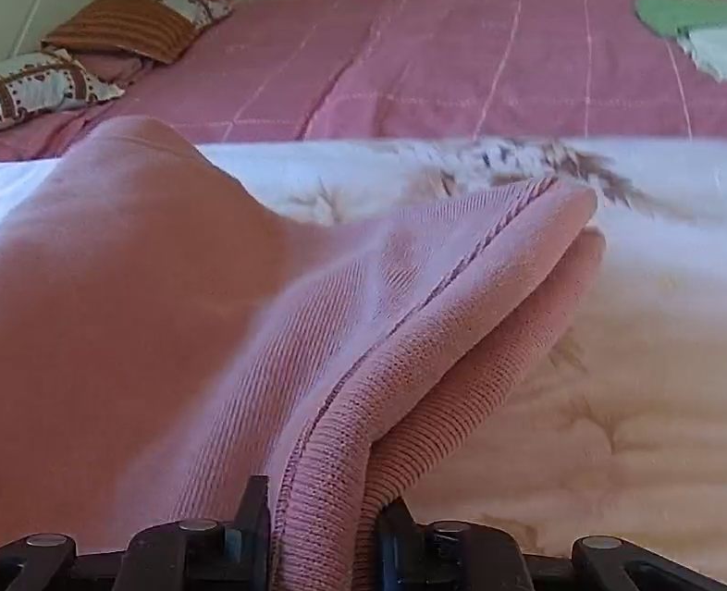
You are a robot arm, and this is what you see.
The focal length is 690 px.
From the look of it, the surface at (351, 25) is one hundred fifty-three centimetres from the camera.
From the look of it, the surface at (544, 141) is thirty-six centimetres from the camera.
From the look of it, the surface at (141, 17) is one hundred fifty-nine centimetres from the camera.
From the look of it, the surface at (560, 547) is eighteen centimetres from the camera.
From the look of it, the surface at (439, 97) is one hundred centimetres from the camera.
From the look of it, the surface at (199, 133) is one hundred eighteen centimetres from the camera.
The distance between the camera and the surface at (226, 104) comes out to one hundred twenty-seven centimetres.
